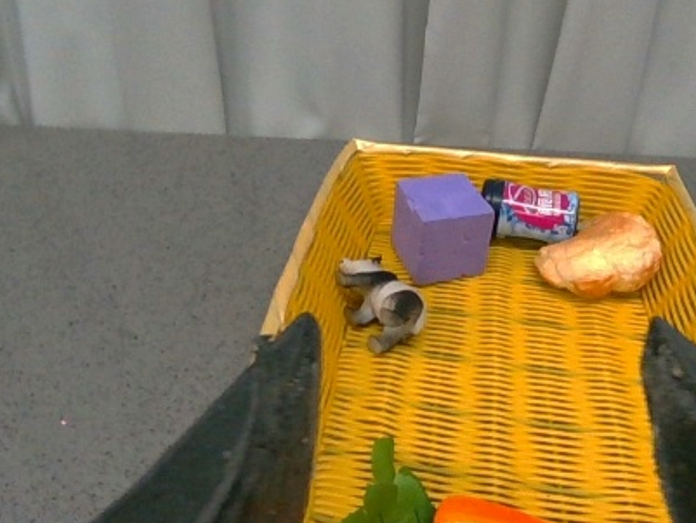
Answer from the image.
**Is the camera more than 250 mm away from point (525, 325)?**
yes

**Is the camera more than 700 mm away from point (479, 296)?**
no

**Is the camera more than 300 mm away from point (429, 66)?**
yes

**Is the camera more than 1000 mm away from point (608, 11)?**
no

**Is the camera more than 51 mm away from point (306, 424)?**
yes

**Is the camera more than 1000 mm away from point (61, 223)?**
no

